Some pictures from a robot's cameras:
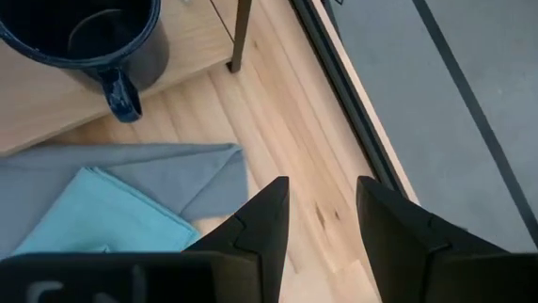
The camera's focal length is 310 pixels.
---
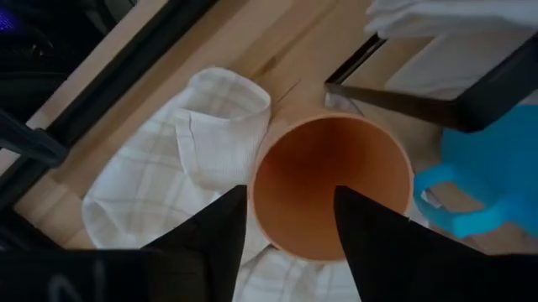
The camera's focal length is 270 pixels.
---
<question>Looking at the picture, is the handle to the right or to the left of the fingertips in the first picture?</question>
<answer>left</answer>
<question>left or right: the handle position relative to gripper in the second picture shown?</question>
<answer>right</answer>
